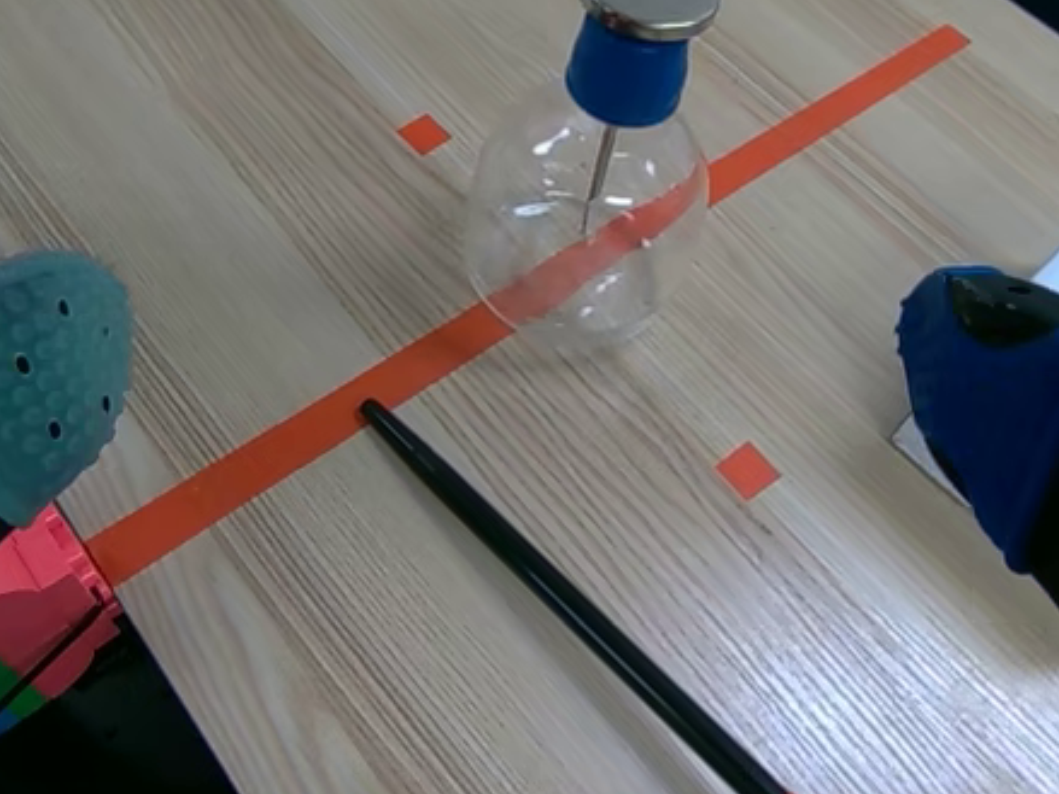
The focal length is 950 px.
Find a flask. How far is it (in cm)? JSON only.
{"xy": [589, 196], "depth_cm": 33.3}
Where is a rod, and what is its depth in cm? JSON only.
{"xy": [556, 587], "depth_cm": 31.9}
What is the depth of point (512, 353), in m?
0.389
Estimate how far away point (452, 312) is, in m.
0.397
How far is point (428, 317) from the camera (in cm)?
39.3
